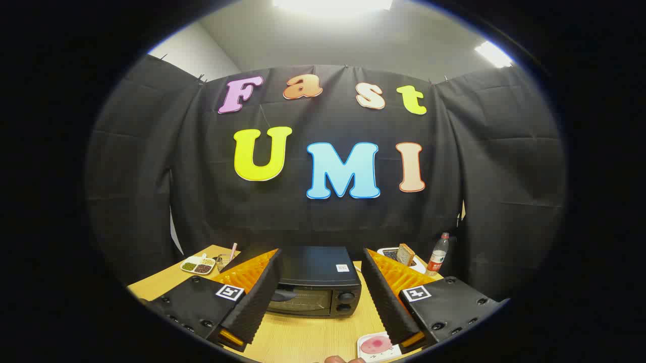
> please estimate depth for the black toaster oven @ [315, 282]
30.4 centimetres
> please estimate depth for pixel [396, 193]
76.1 centimetres
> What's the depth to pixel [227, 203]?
69.1 centimetres
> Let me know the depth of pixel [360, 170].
74.8 centimetres
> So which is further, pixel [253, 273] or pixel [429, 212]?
Pixel [429, 212]
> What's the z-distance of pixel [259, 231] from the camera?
70.2 centimetres
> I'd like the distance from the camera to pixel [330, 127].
74.4 centimetres
